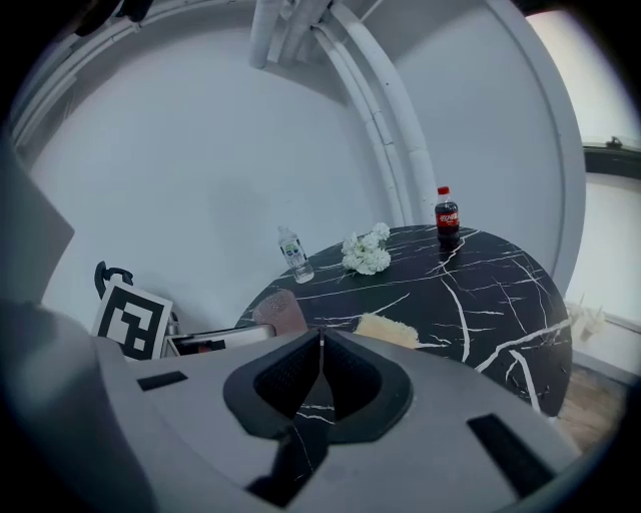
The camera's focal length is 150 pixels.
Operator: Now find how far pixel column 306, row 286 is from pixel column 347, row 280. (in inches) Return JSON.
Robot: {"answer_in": 5.1}
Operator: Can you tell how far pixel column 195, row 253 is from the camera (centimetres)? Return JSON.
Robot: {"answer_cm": 64.3}
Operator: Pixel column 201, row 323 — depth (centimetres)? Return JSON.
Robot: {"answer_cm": 69.1}
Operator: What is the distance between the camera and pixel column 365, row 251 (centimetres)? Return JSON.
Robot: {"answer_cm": 38.8}
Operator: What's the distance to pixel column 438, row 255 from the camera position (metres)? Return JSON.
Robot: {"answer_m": 0.336}
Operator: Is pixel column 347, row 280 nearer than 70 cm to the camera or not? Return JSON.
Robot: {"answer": true}
